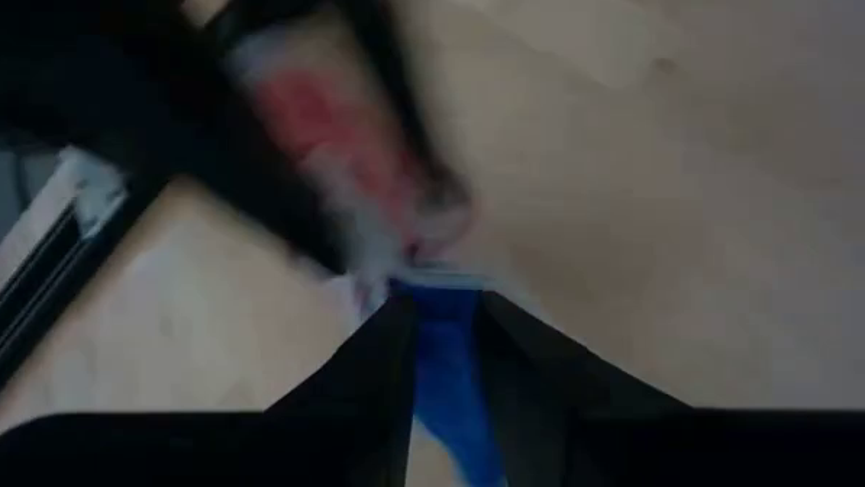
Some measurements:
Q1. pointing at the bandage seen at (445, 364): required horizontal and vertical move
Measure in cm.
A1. left by 0.1 and down by 1.0

